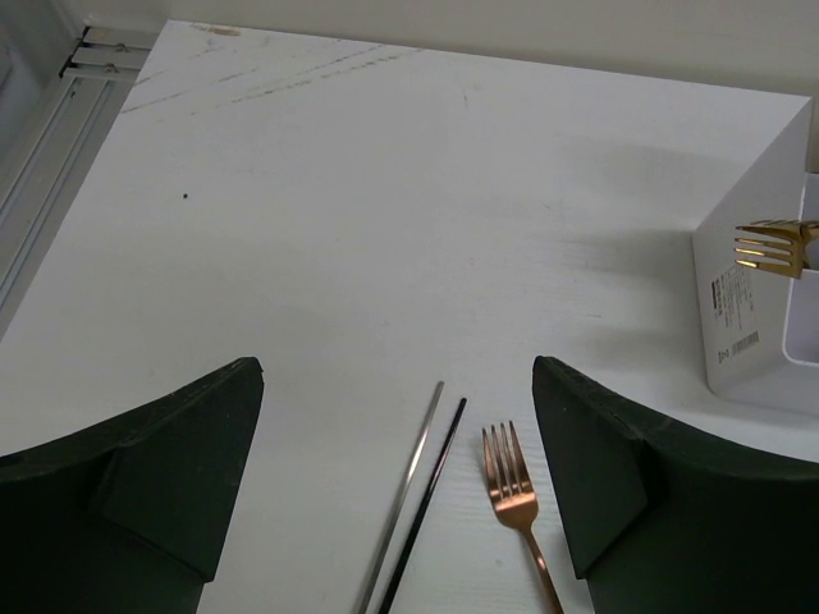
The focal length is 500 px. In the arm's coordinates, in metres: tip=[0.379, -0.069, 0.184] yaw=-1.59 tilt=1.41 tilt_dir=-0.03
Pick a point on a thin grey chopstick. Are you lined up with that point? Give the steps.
Thin grey chopstick: at (439, 389)
Going straight down, the gripper lands at: (383, 484)
Offset right in the picture ≈ 0.035 m
Offset up in the picture ≈ 0.060 m
Picture right, in the arm's axes = (cos(yaw), sin(yaw)) = (cos(-1.59), sin(-1.59)) = (-0.019, -1.000)
Picture up, in the arm's axes = (-sin(yaw), cos(yaw)) = (1.000, -0.019)
Move = offset right × picture right + offset up × picture up = 0.035 × (-0.019, -1.000) + 0.060 × (1.000, -0.019) = (0.059, -0.036) m
New position = tip + move = (0.379, -0.069) + (0.059, -0.036) = (0.438, -0.105) m
Length of the move = √(0.059² + (-0.036)²) = 0.069 m
Lined up (within 0.02 m)? 0.069 ≥ 0.02, so no
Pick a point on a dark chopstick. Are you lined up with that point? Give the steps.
Dark chopstick: at (390, 591)
Going straight down, the gripper lands at: (383, 484)
Offset right in the picture ≈ 0.005 m
Offset up in the picture ≈ -0.057 m
Picture right, in the arm's axes = (cos(yaw), sin(yaw)) = (cos(-1.59), sin(-1.59)) = (-0.019, -1.000)
Picture up, in the arm's axes = (-sin(yaw), cos(yaw)) = (1.000, -0.019)
Move = offset right × picture right + offset up × picture up = 0.005 × (-0.019, -1.000) + (-0.057) × (1.000, -0.019) = (-0.057, -0.004) m
New position = tip + move = (0.379, -0.069) + (-0.057, -0.004) = (0.322, -0.073) m
Length of the move = √((-0.057)² + (-0.004)²) = 0.057 m
Lined up (within 0.02 m)? 0.057 ≥ 0.02, so no
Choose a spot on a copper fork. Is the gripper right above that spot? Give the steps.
Copper fork: at (513, 498)
Going straight down, the gripper lands at: (383, 484)
Offset right in the picture ≈ 0.077 m
Offset up in the picture ≈ -0.009 m
Picture right, in the arm's axes = (cos(yaw), sin(yaw)) = (cos(-1.59), sin(-1.59)) = (-0.019, -1.000)
Picture up, in the arm's axes = (-sin(yaw), cos(yaw)) = (1.000, -0.019)
Move = offset right × picture right + offset up × picture up = 0.077 × (-0.019, -1.000) + (-0.009) × (1.000, -0.019) = (-0.010, -0.077) m
New position = tip + move = (0.379, -0.069) + (-0.010, -0.077) = (0.369, -0.146) m
Length of the move = √((-0.010)² + (-0.077)²) = 0.078 m
Lined up (within 0.02 m)? 0.078 ≥ 0.02, so no
